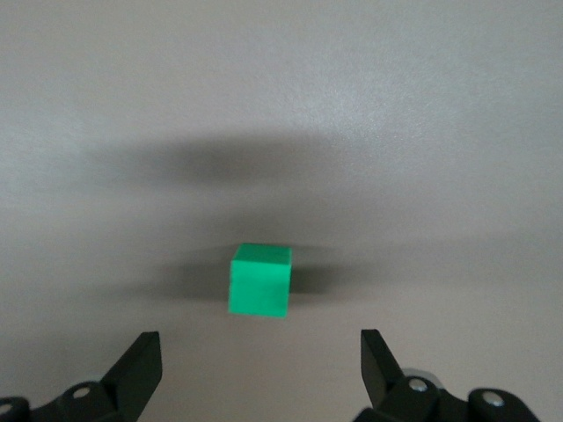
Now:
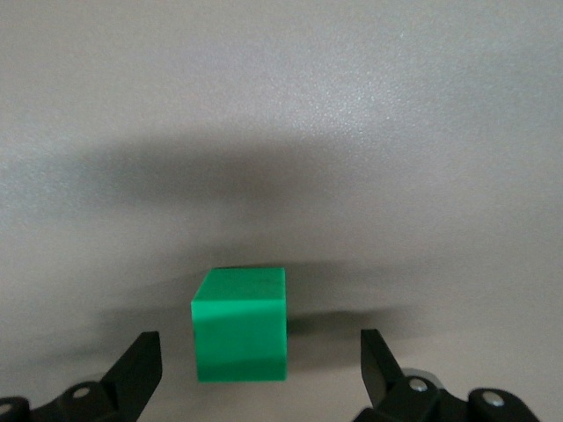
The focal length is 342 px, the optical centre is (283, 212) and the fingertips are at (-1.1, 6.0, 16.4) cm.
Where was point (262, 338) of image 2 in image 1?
[273, 289]
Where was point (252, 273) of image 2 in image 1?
[269, 246]
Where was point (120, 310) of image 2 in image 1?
[175, 265]
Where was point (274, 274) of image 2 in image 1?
[284, 250]
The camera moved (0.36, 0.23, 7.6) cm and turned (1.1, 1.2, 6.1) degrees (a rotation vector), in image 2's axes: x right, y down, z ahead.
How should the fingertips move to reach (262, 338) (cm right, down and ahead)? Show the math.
In image 1: (273, 289)
Lens distortion: small
Without the rotation = (273, 289) rotated by (-1.1, -1.2, -6.1) degrees = (274, 297)
Disparity in y = 297 − 338 = -41 px
Pixels from centre = 297 − 212 = 85 px
Depth = (focal length × move down − pixels from centre × move ahead) / disparity = (342 × 0.23 − 85 × 7.6) / (-41) = (78.66 − 646) / (-41) = -567.34 / (-41) = 13.8 cm
Right of the camera = (x − centre x) × depth / focal length = (262 − 283) × 13.8 / 342 = -0.8 cm
Down from the camera = (y − centre y) × depth / focal length = (338 − 212) × 13.8 / 342 = 5.1 cm
From the fingertips = (right, down, depth) − fingertips = (-0.8, 5.1, 13.8) − (-1.1, 6.0, 16.4) = (0.3, -0.9, -2.6) cm
Between the fingers? maybe
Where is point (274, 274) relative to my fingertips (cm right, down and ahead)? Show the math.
In image 1: (284, 250)
Lens distortion: small
Without the rotation = (284, 250) rotated by (-1.1, -1.2, -6.1) degrees = (281, 257)
Disparity in y = 257 − 274 = -17 px
Pixels from centre = 257 − 212 = 45 px
Depth = (focal length × move down − pixels from centre × move ahead) / disparity = (342 × 0.23 − 45 × 7.6) / (-17) = (78.66 − 342) / (-17) = -263.34 / (-17) = 15.5 cm
Right of the camera = (x − centre x) × depth / focal length = (274 − 283) × 15.5 / 342 = -0.4 cm
Down from the camera = (y − centre y) × depth / focal length = (274 − 212) × 15.5 / 342 = 2.8 cm
From the fingertips = (right, down, depth) − fingertips = (-0.4, 2.8, 15.5) − (-1.1, 6.0, 16.4) = (0.7, -3.2, -0.9) cm
Between the fingers? no
